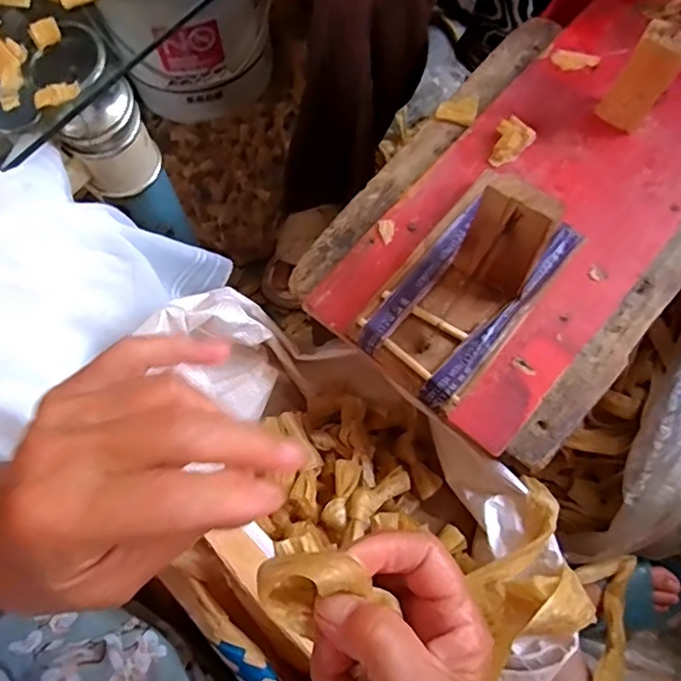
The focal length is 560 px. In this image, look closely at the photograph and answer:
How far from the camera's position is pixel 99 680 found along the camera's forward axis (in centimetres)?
30.7

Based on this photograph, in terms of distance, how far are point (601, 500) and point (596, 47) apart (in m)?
0.513

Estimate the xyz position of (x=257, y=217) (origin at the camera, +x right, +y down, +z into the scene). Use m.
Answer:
(-0.127, -0.185, 0.851)

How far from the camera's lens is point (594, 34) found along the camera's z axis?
47.5 centimetres

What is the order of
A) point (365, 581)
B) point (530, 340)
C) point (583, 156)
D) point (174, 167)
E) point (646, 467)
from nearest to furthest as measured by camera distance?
point (365, 581), point (530, 340), point (583, 156), point (646, 467), point (174, 167)

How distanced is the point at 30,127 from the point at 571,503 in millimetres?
719

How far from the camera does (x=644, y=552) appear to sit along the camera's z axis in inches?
25.41

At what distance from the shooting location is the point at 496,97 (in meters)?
0.458

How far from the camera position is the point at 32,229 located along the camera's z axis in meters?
0.372

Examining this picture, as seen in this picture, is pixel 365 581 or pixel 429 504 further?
pixel 429 504

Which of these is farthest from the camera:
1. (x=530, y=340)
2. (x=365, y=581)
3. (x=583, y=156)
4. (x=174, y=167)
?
(x=174, y=167)

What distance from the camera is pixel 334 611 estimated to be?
21.3 cm

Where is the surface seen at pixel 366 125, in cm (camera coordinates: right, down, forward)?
(2.8, -23.5, 62.6)

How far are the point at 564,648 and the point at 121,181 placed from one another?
22.02 inches

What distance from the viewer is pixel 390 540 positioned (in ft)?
0.753

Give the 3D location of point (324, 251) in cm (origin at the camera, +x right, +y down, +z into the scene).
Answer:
(-1.2, -6.5, 42.0)

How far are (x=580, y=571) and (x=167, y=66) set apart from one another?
82.7cm

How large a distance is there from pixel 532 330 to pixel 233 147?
0.633m

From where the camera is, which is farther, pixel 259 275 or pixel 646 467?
pixel 259 275

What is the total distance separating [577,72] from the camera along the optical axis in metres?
0.463

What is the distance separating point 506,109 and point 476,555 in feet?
1.121

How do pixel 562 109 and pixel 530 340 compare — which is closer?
pixel 530 340

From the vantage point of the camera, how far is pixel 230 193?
0.848 m
